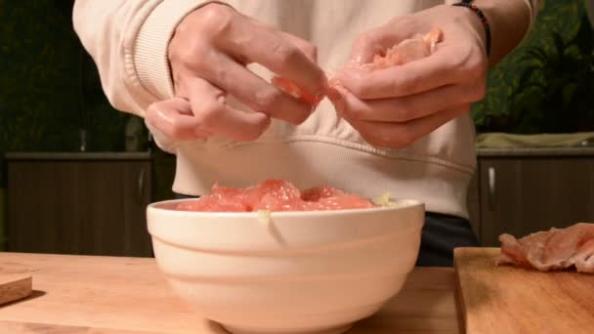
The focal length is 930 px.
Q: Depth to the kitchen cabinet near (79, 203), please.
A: 2.448 metres.
